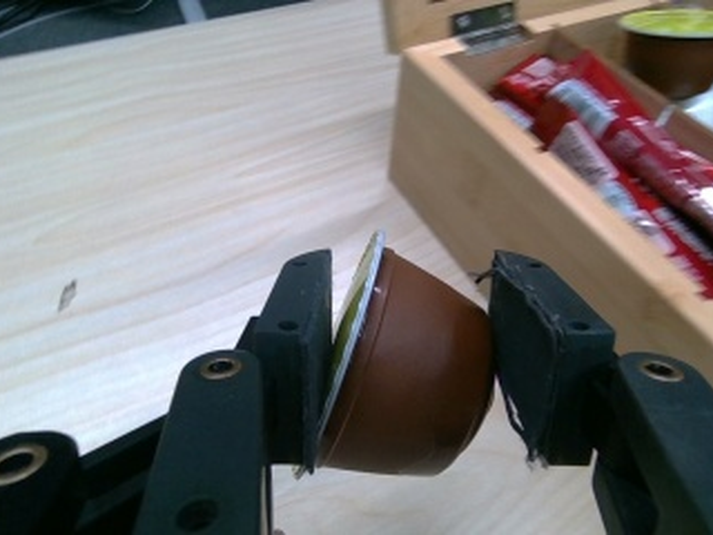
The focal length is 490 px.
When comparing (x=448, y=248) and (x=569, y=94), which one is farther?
(x=448, y=248)

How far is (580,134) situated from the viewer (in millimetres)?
162

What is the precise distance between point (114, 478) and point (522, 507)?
147 millimetres

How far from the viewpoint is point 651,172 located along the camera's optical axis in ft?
0.528

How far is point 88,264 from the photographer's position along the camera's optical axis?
226 millimetres

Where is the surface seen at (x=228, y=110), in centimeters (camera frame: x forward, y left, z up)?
(30.2, 7.9, 9.7)

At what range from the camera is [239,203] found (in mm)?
252

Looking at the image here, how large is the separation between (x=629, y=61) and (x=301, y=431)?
0.757 feet

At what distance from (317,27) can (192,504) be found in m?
0.383

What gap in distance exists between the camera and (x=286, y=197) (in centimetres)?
25.6

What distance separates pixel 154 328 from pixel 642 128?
0.205m

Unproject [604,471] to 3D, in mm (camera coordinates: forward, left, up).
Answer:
(71, -37, -31)

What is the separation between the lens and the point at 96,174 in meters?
0.263

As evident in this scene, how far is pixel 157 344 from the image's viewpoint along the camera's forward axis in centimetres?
20.2

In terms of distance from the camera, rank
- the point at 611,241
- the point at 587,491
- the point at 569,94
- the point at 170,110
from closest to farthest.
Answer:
the point at 611,241 < the point at 587,491 < the point at 569,94 < the point at 170,110

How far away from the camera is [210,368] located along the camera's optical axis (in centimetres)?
7.1

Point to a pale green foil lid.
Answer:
[353, 313]

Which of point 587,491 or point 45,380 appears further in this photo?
point 45,380
